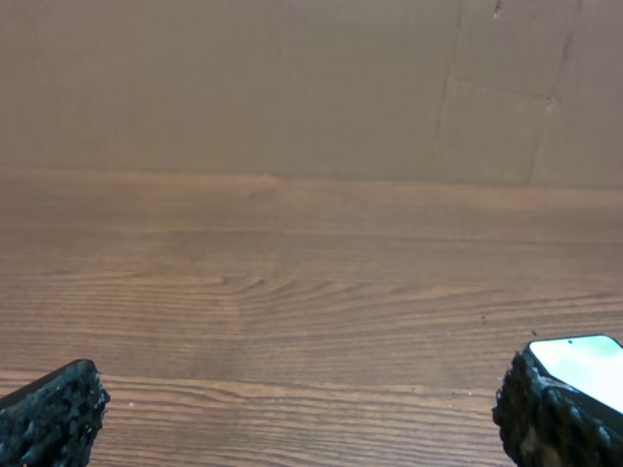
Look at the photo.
(1) Looking at this photo, what's the depth of point (x=24, y=304)? (Unit: cm) Tell me briefly.
Solution: It's 36.1 centimetres away.
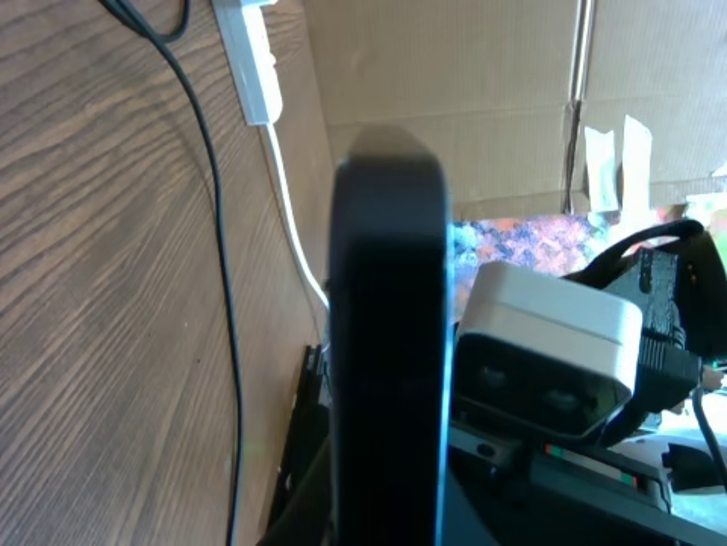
(2) Looking at this photo, what's the depth of point (x=574, y=135)? (Unit: cm) Tell me briefly.
Solution: It's 84.9 centimetres away.
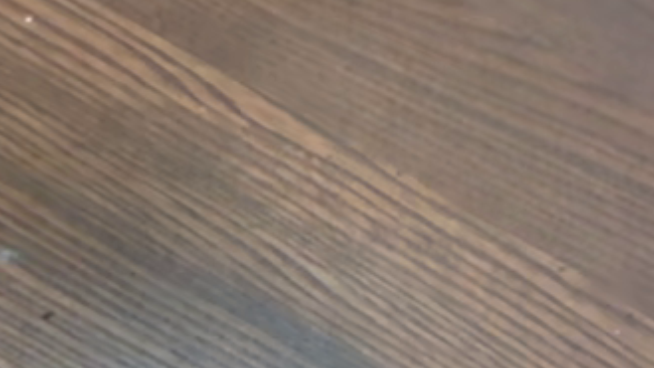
(3) Looking at this photo, what's the depth of point (x=643, y=193)? (Unit: cm) Tell me briefly.
Solution: It's 28.3 centimetres away.
